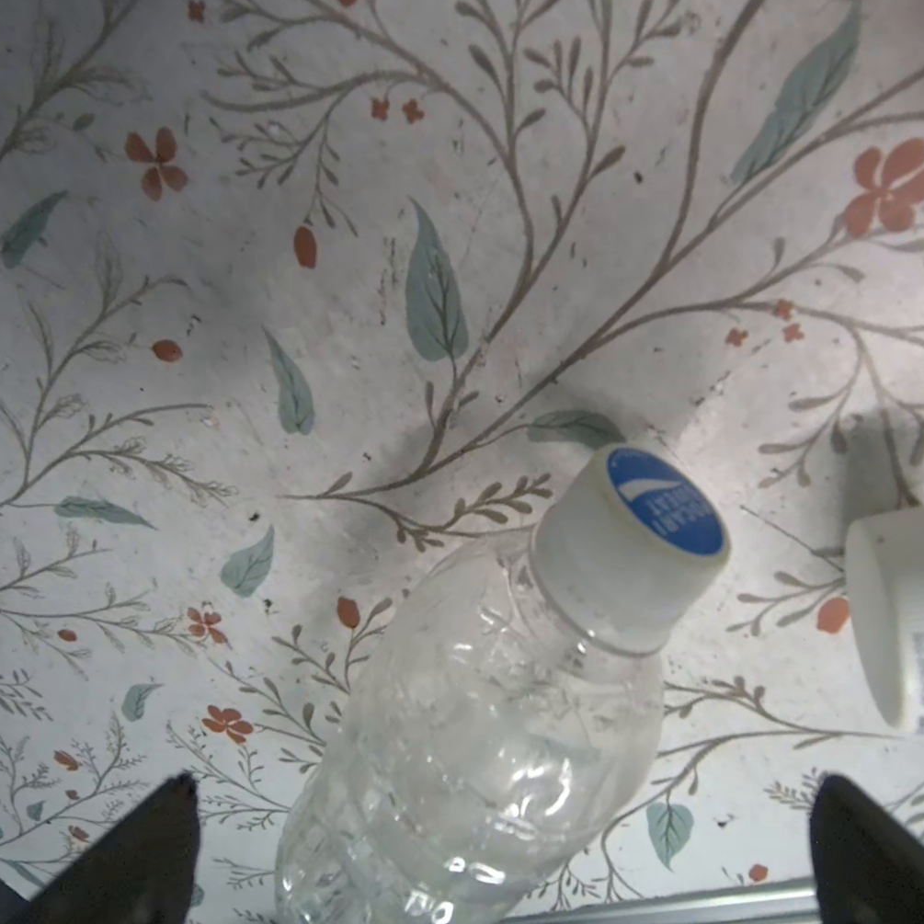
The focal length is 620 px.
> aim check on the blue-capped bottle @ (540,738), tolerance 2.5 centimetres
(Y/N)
Y
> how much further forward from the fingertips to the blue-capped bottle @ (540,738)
about 1.9 centimetres
